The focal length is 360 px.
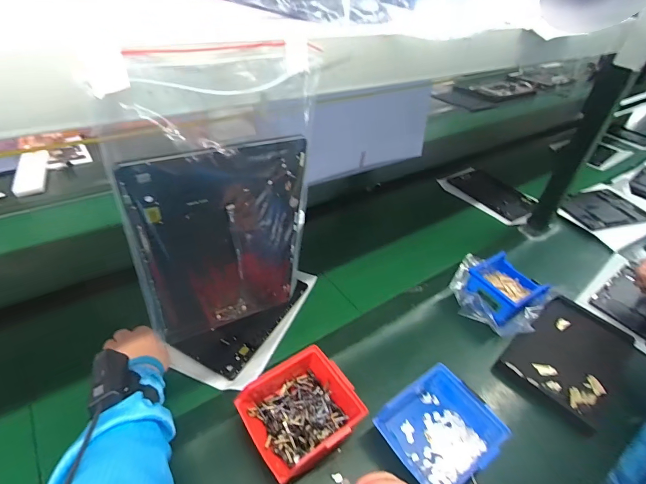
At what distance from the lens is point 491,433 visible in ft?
1.549

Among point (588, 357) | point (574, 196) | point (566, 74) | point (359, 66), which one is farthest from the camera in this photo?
point (566, 74)

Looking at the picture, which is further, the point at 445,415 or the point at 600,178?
the point at 600,178

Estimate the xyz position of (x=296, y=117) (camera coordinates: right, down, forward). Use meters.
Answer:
(-0.023, -0.107, 0.315)

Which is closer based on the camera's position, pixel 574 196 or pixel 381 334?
pixel 381 334

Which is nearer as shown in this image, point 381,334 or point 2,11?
point 2,11

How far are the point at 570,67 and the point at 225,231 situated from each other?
2258 millimetres

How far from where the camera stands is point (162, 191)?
292 millimetres

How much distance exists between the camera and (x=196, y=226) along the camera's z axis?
33.0 centimetres

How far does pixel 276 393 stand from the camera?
0.520m

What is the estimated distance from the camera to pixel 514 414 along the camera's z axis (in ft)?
1.735

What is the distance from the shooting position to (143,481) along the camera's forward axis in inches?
12.51

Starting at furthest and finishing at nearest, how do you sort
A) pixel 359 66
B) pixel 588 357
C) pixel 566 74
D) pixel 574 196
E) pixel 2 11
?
pixel 566 74 → pixel 574 196 → pixel 588 357 → pixel 359 66 → pixel 2 11

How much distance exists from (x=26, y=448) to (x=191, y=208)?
42.5 centimetres

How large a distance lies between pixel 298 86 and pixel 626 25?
700mm

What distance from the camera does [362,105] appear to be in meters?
1.019

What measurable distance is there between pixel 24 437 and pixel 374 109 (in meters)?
0.982

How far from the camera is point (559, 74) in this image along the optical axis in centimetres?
193.5

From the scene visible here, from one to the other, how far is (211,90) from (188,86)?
1.6 cm

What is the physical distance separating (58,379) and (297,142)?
2.018 ft

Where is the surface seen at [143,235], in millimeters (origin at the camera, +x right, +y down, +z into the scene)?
(-150, -5, 305)

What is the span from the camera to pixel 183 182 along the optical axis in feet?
0.974

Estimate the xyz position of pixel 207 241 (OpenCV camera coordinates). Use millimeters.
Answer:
(-109, 0, 346)
